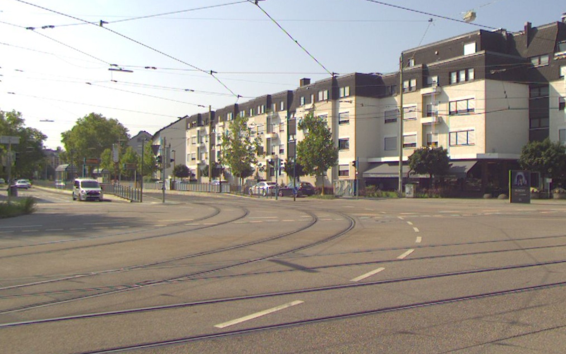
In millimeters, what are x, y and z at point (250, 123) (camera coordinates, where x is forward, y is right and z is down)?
(78491, -4674, -7354)

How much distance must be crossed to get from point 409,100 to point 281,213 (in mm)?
35780

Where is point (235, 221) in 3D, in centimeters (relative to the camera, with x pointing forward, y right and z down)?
(1884, -163, 146)

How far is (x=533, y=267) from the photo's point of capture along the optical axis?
31.7 feet

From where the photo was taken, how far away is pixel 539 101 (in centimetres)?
5016

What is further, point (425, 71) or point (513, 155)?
point (425, 71)

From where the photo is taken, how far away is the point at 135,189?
4039cm

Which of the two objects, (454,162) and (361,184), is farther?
(361,184)

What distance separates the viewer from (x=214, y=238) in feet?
45.6

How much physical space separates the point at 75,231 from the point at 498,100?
43442 millimetres

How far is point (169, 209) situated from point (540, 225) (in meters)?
15.8

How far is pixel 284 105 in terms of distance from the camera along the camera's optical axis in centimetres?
7025

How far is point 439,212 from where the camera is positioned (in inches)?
949

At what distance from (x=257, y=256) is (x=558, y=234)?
9139 mm

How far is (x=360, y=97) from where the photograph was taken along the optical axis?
5905 centimetres

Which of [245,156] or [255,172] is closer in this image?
[245,156]

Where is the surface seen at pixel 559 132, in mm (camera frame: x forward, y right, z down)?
(48538, 24378, -3754)

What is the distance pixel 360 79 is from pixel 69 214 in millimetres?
41362

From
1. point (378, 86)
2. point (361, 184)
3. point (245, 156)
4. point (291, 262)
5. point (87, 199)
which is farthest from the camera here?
point (245, 156)

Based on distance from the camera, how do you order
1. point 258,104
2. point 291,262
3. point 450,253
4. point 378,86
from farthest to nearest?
point 258,104, point 378,86, point 450,253, point 291,262

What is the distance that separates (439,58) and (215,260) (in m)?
47.4

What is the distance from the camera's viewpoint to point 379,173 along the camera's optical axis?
197 feet

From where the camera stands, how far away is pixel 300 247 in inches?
481
